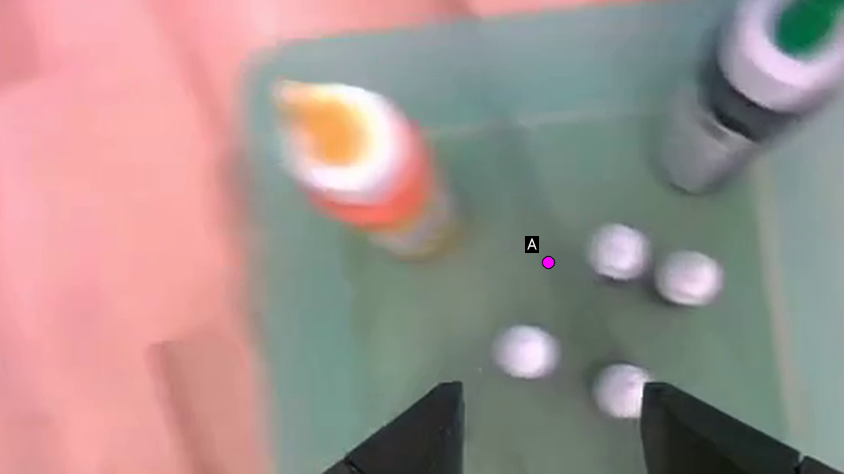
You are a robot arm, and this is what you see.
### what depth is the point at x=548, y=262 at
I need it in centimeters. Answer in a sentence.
The picture puts the point at x=548, y=262 at a depth of 23.8 centimetres.

